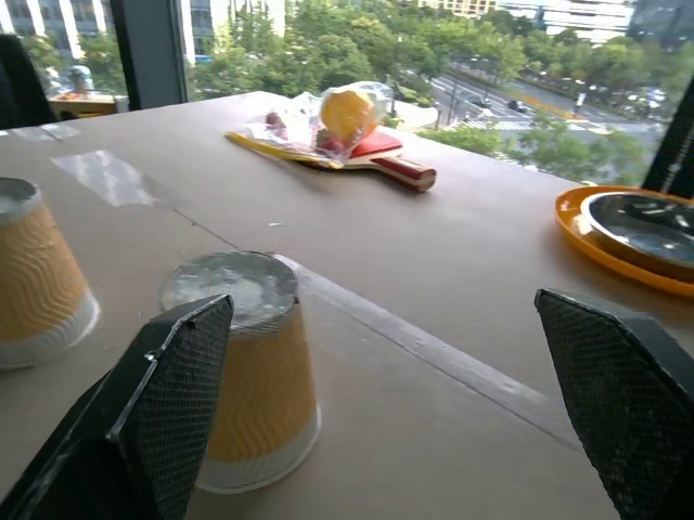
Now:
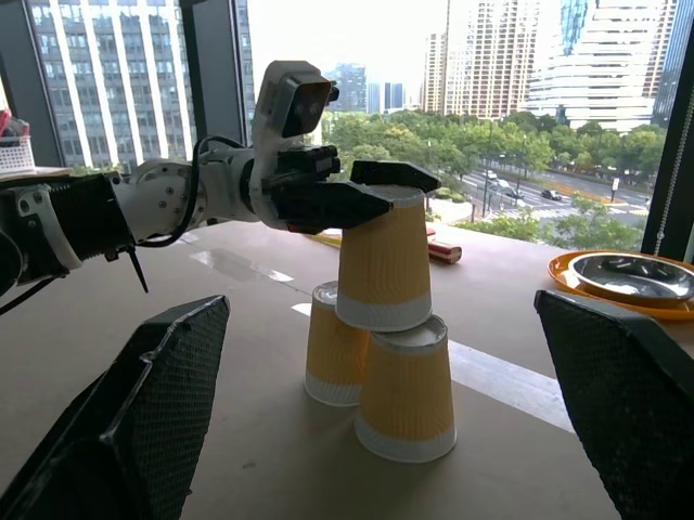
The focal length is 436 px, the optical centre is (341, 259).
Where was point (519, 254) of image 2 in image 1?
[510, 183]
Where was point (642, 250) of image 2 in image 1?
[648, 185]
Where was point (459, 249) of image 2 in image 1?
[432, 173]
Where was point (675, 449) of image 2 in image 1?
on the gripper
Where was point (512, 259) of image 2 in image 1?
[496, 189]
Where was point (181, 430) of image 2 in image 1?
on the gripper
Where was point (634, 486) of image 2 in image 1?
on the gripper
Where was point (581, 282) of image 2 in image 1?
[593, 232]
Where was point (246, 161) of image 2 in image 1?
out of view
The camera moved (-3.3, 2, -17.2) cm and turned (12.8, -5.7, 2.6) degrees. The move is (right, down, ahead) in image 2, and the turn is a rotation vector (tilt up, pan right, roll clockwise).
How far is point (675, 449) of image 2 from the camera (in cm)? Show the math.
Match in image 1: it moves with the camera, so can't triangulate
Depth: about 6.1 cm
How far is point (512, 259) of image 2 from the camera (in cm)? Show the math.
Match in image 1: (496, 189)
Lens distortion: small
With the camera's turn undone = (496, 189) rotated by (-12.8, 5.7, -2.6) degrees = (543, 278)
Parallax in x = 543 - 512 = 31 px
Pixels from centre = 543 - 341 = 202 px
Depth = (focal length * move right - pixels from centre * move ahead) / parallax = (436 * (-3.3) - 202 * (-17.2)) / 31 = (-1438.8 - (-3474.4)) / 31 = 2035.6 / 31 = 65.7 cm
